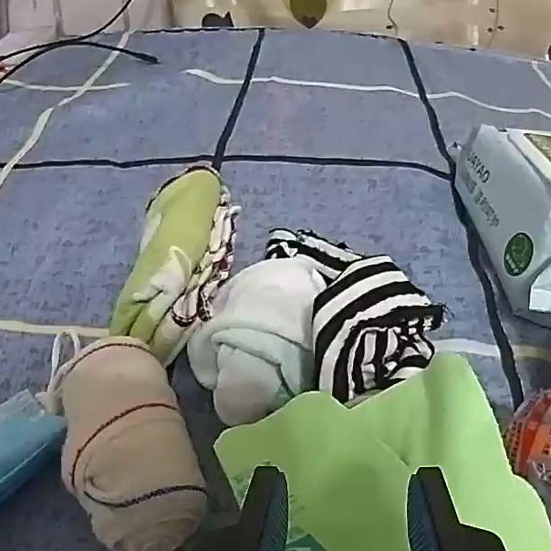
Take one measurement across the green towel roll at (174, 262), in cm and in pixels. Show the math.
Physical span ≈ 4.1 cm
Edges: (138, 250), (227, 280)
Span in pixels = √((227 - 138)² + (280 - 250)²) = 94 px
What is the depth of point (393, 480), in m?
0.16
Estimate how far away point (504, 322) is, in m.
0.29
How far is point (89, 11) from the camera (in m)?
0.62
